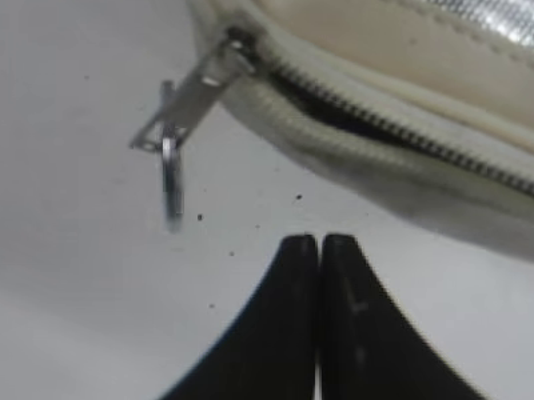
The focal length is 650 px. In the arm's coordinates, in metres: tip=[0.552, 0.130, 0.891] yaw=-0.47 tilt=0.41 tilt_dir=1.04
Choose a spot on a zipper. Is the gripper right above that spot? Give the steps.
Zipper: pixel (238, 55)
Going straight down, the gripper lands at: (303, 213)
Gap right in the picture: about -0.014 m
Gap up in the picture: about 0.043 m
Picture right, in the arm's axes = (cos(yaw), sin(yaw)) = (cos(-0.47), sin(-0.47)) = (0.892, -0.453)
Picture up, in the arm's axes = (-sin(yaw), cos(yaw)) = (0.453, 0.892)
Move = gap right * picture right + gap up * picture up = -0.014 * (0.892, -0.453) + 0.043 * (0.453, 0.892) = (0.007, 0.045) m
Goal = tip + move = (0.552, 0.130) + (0.007, 0.045) = (0.559, 0.175) m
Length of the move = sqrt(0.007^2 + 0.045^2) = 0.046 m
Lined up (within 0.02 m)? 0.046 >= 0.02, so no
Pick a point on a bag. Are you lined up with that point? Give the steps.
Bag: pixel (466, 8)
Going straight down, the gripper lands at: (303, 213)
Gap right in the picture: about 0.025 m
Gap up in the picture: about 0.052 m
Picture right, in the arm's axes = (cos(yaw), sin(yaw)) = (cos(-0.47), sin(-0.47)) = (0.892, -0.453)
Picture up, in the arm's axes = (-sin(yaw), cos(yaw)) = (0.453, 0.892)
Move = gap right * picture right + gap up * picture up = 0.025 * (0.892, -0.453) + 0.052 * (0.453, 0.892) = (0.046, 0.035) m
Goal = tip + move = (0.552, 0.130) + (0.046, 0.035) = (0.598, 0.165) m
Length of the move = sqrt(0.046^2 + 0.035^2) = 0.058 m
Lined up (within 0.02 m)? 0.058 >= 0.02, so no
